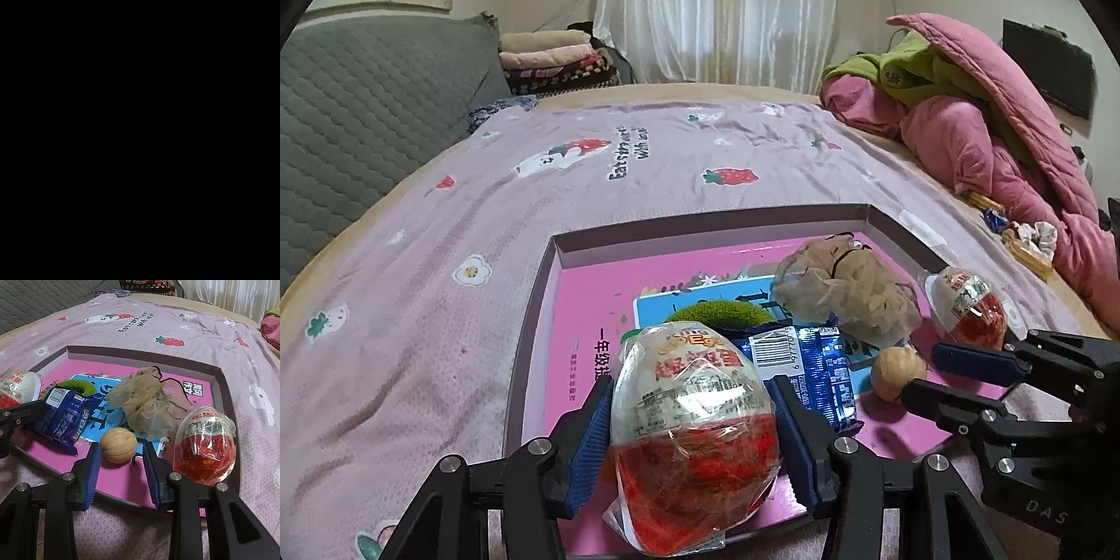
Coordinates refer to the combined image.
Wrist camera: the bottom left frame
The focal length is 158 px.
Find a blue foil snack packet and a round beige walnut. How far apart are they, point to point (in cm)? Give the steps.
Blue foil snack packet: at (65, 419), depth ≈ 13.9 cm
Round beige walnut: at (118, 445), depth ≈ 12.6 cm
Offset across the image ≈ 5.3 cm
Depth offset = 13.9 - 12.6 = 1.3 cm
Straight-line distance = √(offset across the image² + depth offset²) = √(5.3² + 1.3²) = 5.5 cm
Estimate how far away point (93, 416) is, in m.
0.183
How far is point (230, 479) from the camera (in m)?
0.100
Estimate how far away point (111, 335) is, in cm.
39.3
